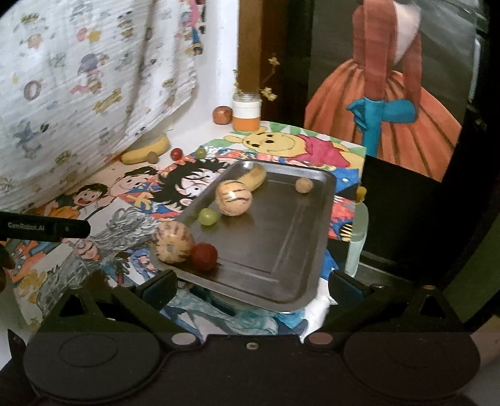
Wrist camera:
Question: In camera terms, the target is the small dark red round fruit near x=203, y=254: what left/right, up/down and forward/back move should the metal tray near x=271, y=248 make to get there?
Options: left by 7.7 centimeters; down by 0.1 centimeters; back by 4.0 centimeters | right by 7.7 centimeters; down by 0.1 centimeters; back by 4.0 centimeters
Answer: left by 7.7 centimeters; down by 0.1 centimeters; back by 4.0 centimeters

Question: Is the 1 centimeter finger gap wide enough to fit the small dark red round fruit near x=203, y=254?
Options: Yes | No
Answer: No

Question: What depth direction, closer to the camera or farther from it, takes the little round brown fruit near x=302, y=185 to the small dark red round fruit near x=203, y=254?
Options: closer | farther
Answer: closer

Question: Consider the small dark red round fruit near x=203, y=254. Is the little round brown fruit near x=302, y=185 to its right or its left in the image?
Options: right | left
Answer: right

